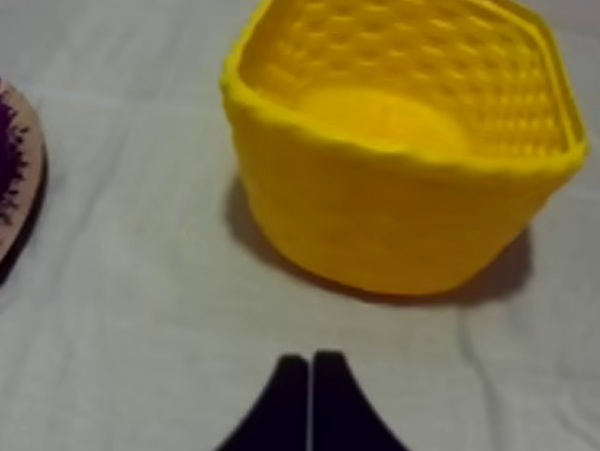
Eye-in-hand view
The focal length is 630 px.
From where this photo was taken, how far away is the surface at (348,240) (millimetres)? 306 millimetres
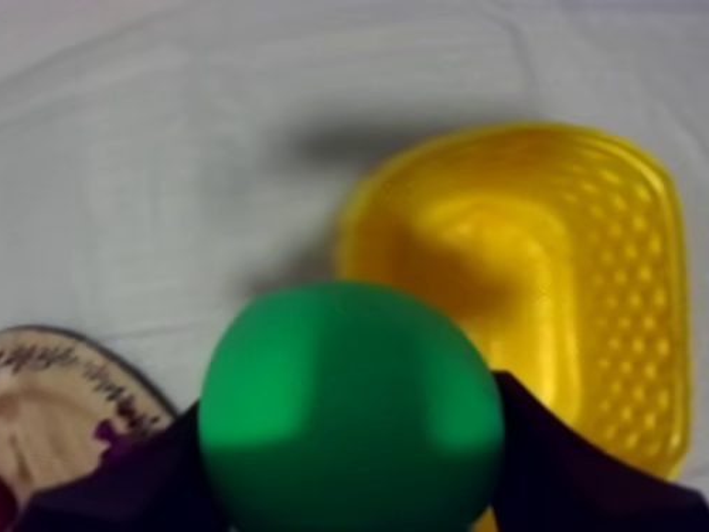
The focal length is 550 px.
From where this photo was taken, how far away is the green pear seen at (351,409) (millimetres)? 92 millimetres
